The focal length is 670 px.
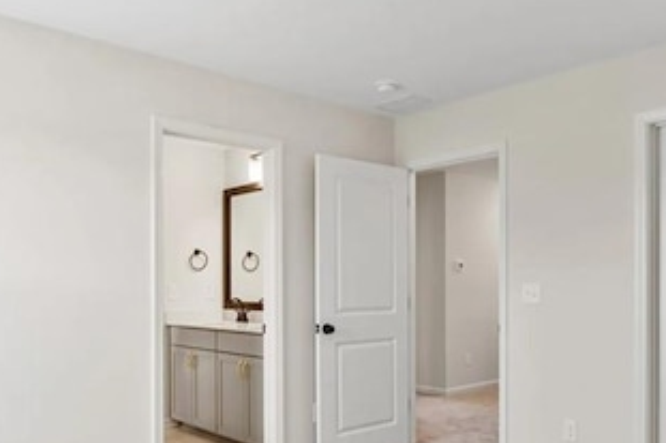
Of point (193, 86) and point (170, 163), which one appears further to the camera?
point (170, 163)

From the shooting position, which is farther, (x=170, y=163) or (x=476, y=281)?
(x=476, y=281)

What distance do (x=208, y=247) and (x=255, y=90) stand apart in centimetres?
216

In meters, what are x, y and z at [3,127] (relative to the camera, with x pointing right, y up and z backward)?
(-1.47, 0.41, -3.11)

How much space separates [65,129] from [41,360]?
1.10 metres

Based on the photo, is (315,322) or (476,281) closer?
(315,322)

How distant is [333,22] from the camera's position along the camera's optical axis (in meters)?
3.17

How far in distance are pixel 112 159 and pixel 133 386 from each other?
45.5 inches

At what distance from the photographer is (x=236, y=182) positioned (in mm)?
5867

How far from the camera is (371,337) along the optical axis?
173 inches

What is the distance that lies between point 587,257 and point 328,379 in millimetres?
1734

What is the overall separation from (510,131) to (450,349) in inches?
139

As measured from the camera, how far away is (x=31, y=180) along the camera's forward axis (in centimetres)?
316

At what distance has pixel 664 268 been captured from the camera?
3.36 m

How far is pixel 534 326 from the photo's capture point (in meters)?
3.82

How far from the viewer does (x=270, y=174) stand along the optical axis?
4.15 m

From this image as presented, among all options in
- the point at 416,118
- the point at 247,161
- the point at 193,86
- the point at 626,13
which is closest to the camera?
the point at 626,13

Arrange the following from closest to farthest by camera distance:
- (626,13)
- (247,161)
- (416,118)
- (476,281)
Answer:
(626,13)
(416,118)
(247,161)
(476,281)

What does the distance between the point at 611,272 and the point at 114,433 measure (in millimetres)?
2714

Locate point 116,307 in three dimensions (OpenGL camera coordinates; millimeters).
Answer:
(-1086, -442, -3384)

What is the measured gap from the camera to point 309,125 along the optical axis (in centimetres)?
435

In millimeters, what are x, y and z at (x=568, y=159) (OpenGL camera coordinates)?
(1333, 341, -3746)

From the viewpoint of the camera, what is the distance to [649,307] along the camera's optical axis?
332 centimetres
